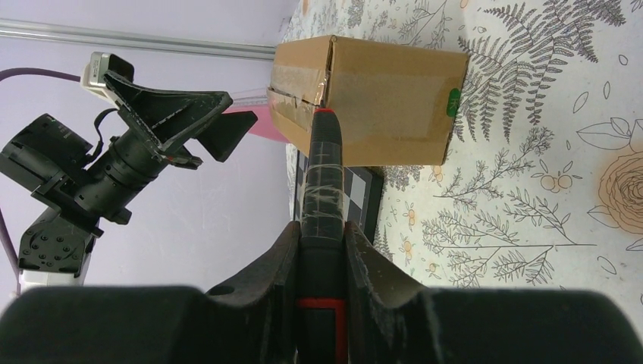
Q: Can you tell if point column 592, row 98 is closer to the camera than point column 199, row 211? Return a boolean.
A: True
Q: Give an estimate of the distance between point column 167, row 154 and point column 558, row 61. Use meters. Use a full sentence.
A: In the real scene, point column 167, row 154 and point column 558, row 61 are separated by 0.323 meters, point to point.
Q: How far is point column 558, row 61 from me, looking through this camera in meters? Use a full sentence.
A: From where the picture was taken, point column 558, row 61 is about 0.195 meters away.
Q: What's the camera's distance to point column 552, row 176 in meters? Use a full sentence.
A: The camera sees point column 552, row 176 at a depth of 0.201 meters.
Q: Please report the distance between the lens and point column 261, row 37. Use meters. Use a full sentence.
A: Measured from the camera, point column 261, row 37 is 0.901 meters away.
